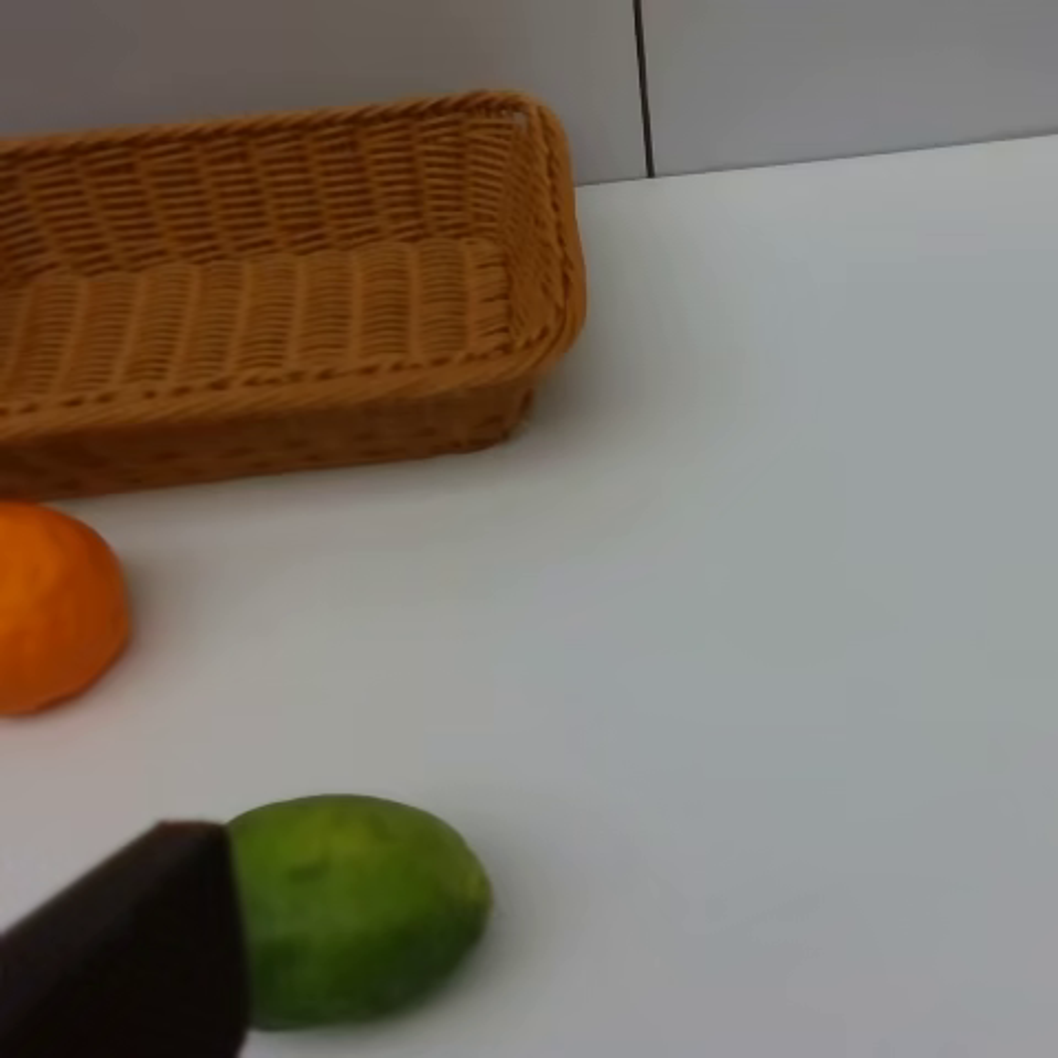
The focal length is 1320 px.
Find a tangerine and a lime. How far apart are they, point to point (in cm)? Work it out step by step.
Tangerine: at (47, 609), depth ≈ 43.9 cm
Lime: at (362, 904), depth ≈ 34.7 cm
Difference in the image plane ≈ 14.5 cm
Depth difference = 43.9 - 34.7 = 9.2 cm
Total distance = √(difference in the image plane² + depth difference²) = √(14.5² + 9.2²) = 17.2 cm
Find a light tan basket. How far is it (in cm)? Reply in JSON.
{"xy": [267, 287], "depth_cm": 60.2}
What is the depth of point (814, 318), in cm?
57.4
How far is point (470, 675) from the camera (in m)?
0.46
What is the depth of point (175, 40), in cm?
57.2
